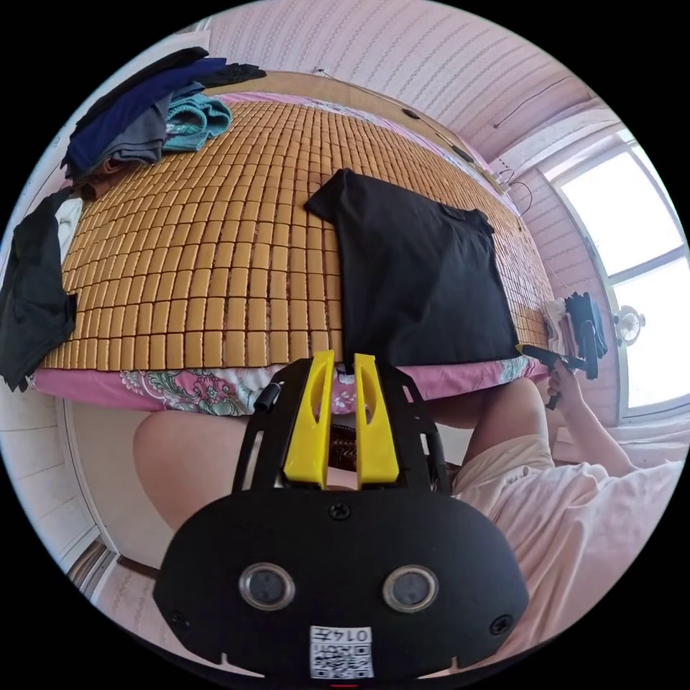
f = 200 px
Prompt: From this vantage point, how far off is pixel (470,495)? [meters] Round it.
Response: It's roughly 0.23 meters from the lens.

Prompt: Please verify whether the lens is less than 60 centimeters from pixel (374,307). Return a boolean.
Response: True

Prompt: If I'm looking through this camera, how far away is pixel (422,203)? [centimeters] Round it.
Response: Pixel (422,203) sits about 35 centimeters away.

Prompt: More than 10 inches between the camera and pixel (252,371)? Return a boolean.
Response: False

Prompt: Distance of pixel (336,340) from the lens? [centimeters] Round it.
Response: Estimated at 23 centimeters.

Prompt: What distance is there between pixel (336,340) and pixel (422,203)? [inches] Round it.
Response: About 15 inches apart.

